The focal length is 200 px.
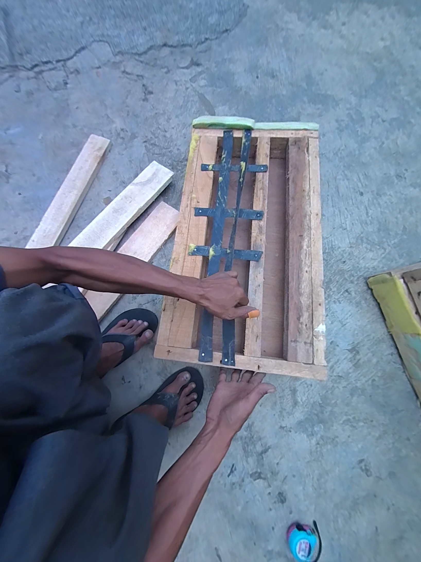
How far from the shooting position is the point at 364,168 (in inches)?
28.55

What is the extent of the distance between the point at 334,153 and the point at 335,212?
237 mm

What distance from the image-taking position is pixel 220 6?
82.0cm

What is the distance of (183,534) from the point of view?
11.23 inches

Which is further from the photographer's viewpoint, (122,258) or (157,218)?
(157,218)

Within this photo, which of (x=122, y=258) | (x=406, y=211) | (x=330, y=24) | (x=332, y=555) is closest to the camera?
(x=122, y=258)

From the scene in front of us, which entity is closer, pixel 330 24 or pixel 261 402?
pixel 261 402

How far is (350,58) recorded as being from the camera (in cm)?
81.3

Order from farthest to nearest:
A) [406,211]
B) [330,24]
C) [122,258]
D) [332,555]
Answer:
[330,24]
[406,211]
[332,555]
[122,258]

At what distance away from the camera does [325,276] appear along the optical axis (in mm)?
652

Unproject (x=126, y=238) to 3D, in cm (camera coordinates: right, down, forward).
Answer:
(-27.0, -13.8, 63.7)

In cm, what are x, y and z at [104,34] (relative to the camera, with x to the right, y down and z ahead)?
(-42.2, -97.7, 78.4)

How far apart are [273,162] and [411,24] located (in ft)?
3.136

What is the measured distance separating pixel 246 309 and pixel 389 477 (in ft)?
2.161

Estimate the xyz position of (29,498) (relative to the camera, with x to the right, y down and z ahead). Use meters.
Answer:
(-0.149, 0.179, 0.163)

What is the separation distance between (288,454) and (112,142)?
1160 millimetres

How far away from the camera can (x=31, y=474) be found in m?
0.177

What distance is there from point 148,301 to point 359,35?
1.386 meters

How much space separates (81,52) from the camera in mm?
772

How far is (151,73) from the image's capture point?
30.99 inches

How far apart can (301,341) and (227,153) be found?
1.895ft

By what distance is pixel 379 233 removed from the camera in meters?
0.683

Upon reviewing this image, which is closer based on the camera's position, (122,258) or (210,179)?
(122,258)
